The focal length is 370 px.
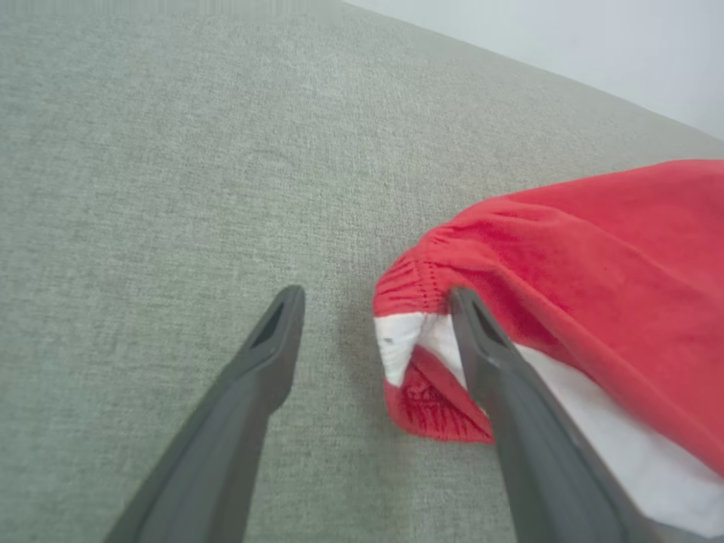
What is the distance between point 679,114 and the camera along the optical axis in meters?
0.633

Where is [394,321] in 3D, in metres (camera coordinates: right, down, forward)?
(0.010, 0.015, 0.107)

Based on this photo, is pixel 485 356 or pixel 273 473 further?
pixel 273 473

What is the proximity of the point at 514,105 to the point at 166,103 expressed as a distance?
0.791 ft

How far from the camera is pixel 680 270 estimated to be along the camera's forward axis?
0.159 meters

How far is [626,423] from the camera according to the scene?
11.8 cm

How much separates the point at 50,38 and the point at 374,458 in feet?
0.782

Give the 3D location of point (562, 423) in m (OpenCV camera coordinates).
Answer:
(0.037, 0.028, 0.064)

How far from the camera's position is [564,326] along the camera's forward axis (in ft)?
0.379

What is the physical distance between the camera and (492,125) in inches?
9.73

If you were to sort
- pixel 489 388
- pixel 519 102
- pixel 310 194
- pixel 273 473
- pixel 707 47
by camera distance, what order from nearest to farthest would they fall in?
pixel 489 388 < pixel 273 473 < pixel 310 194 < pixel 519 102 < pixel 707 47

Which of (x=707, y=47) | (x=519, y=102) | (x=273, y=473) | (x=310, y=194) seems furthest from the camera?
(x=707, y=47)

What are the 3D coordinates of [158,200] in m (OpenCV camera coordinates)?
(-0.078, -0.027, 0.140)

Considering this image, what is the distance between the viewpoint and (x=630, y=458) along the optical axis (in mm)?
116

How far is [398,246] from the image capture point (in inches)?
6.43

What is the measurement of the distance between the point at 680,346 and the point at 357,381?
135 mm

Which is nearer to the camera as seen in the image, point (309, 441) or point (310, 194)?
point (309, 441)

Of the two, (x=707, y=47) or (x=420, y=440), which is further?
(x=707, y=47)

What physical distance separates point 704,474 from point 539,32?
597 millimetres

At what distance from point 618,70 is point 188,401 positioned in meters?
0.746

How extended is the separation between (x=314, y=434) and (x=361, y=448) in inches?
0.67

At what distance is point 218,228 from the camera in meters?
0.142

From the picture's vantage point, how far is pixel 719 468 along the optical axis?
114mm
